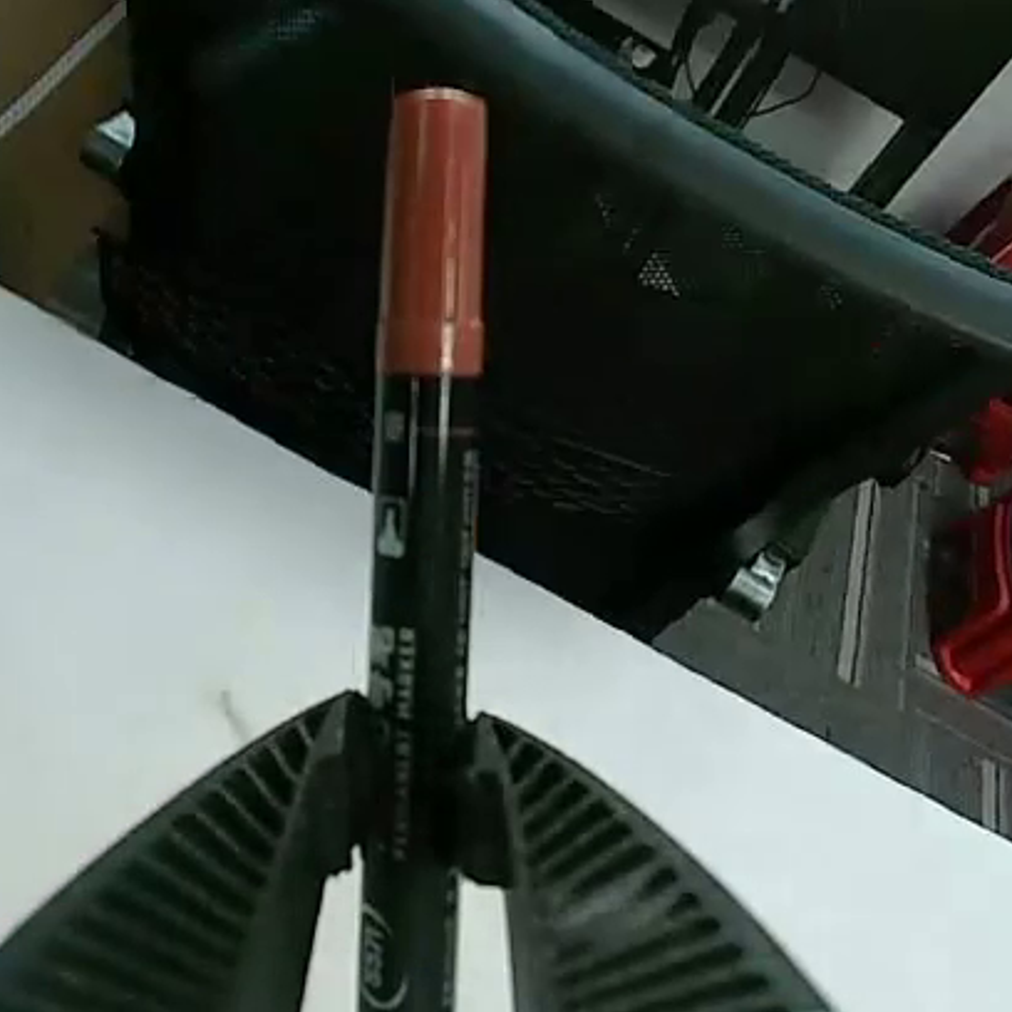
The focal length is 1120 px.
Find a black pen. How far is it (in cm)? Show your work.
Pixel: (412, 532)
Opposite edges: (370, 617), (469, 621)
Span in the image = √((469 − 370)² + (621 − 617)²) = 99 px
Real span ≈ 1.2 cm
Depth = focal length × real span / span in the image = 1120 × 1.2 / 99 = 13.6 cm
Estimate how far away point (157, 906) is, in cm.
9.5
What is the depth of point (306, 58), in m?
0.512
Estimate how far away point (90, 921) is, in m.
0.093
